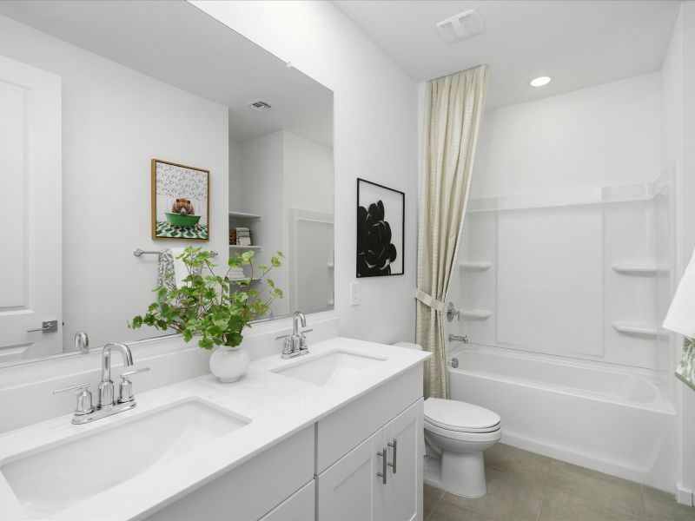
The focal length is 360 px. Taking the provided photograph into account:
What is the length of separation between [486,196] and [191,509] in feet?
10.0

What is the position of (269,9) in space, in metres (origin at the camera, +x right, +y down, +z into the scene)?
(-0.33, -1.06, 1.49)

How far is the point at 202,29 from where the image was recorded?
125 cm

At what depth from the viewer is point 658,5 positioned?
70.9 inches

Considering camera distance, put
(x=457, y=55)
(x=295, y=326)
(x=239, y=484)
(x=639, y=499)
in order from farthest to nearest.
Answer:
(x=457, y=55) > (x=639, y=499) > (x=295, y=326) > (x=239, y=484)

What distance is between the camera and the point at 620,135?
8.45 feet

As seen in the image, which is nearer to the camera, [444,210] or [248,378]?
[248,378]

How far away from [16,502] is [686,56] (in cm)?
294

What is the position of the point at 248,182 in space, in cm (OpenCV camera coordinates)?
(-39, -30, 138)

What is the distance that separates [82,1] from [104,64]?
0.16 metres

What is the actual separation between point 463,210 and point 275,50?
149cm

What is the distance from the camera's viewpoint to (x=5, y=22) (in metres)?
0.83

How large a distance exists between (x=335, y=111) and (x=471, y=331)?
88.5 inches

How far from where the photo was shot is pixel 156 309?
1106 millimetres

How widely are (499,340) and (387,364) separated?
2006 mm

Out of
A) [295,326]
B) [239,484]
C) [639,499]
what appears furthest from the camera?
[639,499]

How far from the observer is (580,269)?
270 cm

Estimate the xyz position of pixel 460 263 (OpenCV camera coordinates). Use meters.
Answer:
(1.01, 0.03, 3.16)

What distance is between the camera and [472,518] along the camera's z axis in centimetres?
173

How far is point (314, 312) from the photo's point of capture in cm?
174

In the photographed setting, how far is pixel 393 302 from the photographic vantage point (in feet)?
7.72

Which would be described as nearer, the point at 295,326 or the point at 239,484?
the point at 239,484

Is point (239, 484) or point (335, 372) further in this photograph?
point (335, 372)
